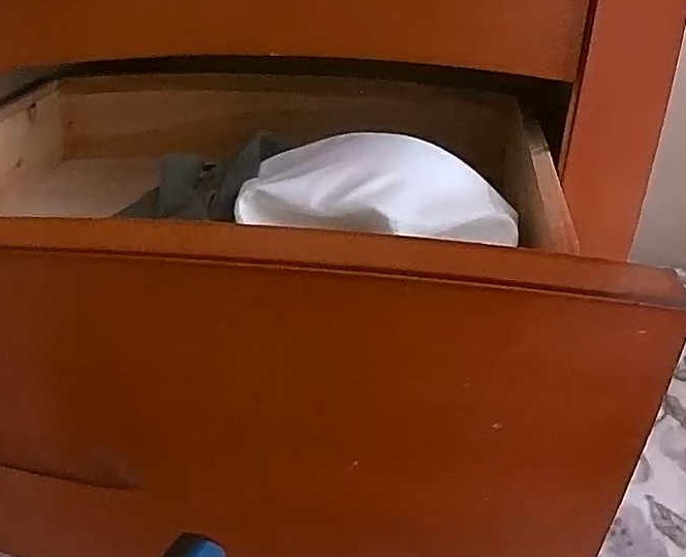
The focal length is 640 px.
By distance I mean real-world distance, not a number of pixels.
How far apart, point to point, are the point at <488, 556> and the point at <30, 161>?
Approximately 41.4 centimetres
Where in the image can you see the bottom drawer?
<207, 390>
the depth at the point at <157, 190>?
Approximately 35.1 centimetres
